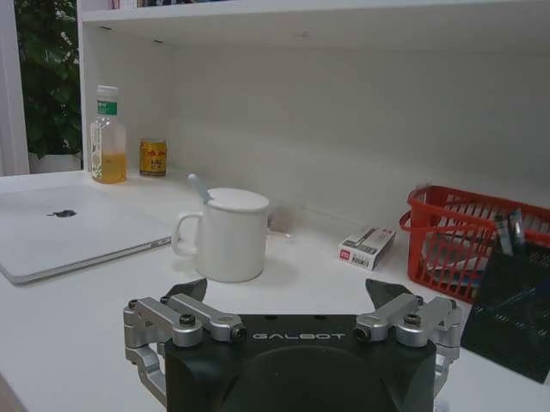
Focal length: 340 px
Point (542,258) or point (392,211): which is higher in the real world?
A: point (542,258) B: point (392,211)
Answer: A
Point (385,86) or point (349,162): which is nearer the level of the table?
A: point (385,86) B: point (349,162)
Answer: B
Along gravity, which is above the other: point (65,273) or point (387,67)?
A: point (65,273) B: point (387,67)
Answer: B
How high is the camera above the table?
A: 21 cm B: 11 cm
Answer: A
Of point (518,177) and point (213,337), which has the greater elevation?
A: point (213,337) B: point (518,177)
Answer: B
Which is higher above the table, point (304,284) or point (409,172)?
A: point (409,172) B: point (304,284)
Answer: A
